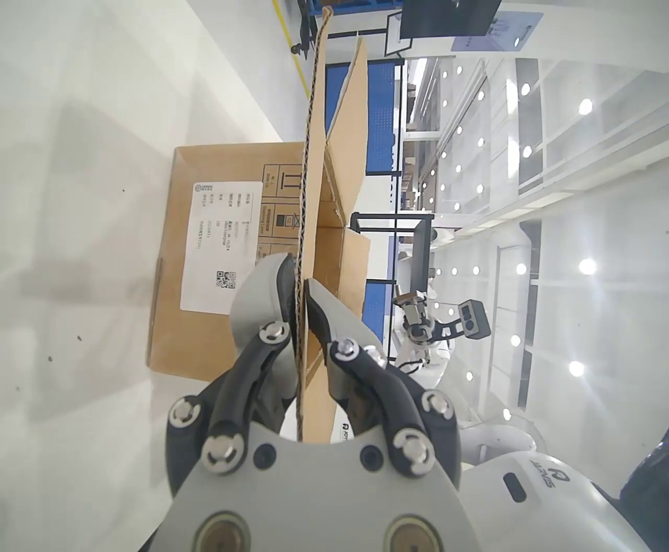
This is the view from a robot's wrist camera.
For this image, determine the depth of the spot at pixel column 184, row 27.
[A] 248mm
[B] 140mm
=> [A] 248mm
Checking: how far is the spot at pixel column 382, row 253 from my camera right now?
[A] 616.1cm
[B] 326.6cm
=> [B] 326.6cm
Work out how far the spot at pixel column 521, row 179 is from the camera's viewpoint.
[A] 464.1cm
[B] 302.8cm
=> [A] 464.1cm
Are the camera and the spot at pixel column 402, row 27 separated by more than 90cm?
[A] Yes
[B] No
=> [A] Yes
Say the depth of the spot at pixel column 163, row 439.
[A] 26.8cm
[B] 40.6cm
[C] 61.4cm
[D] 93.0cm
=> [A] 26.8cm
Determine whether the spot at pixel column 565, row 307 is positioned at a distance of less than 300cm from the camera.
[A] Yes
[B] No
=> [B] No
